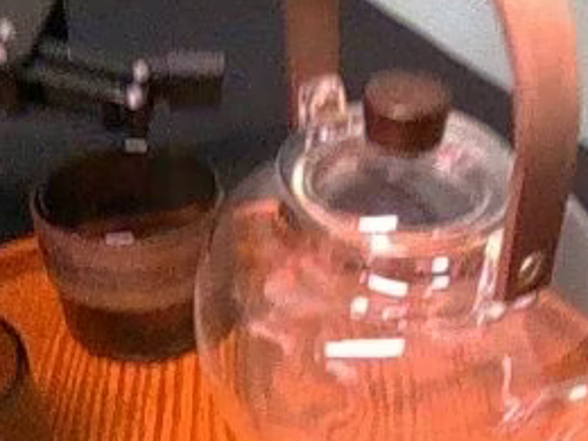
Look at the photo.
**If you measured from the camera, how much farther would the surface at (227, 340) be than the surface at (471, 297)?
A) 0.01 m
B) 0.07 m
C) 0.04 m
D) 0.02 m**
C

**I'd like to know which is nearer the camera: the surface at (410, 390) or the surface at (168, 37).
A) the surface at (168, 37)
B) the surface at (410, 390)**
B

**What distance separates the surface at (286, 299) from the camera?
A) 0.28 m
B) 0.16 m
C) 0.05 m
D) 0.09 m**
A

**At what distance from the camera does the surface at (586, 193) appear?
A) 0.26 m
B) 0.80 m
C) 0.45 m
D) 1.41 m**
C

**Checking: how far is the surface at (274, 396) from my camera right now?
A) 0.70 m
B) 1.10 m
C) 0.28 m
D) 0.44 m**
C

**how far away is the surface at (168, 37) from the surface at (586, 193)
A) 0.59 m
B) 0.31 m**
B

